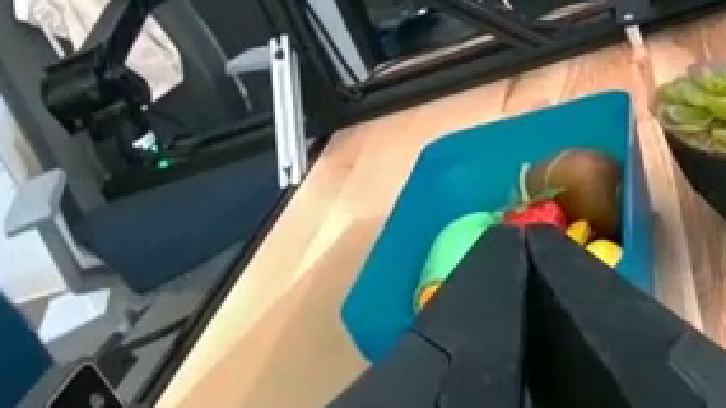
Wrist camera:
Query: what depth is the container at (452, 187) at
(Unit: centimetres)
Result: 49.4cm
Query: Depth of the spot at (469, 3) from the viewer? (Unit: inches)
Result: 29.0in
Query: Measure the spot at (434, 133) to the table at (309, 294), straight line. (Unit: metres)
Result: 0.227m
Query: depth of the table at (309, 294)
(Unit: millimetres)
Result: 551mm
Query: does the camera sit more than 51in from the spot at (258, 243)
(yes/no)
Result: No
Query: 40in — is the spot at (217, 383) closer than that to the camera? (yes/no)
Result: Yes
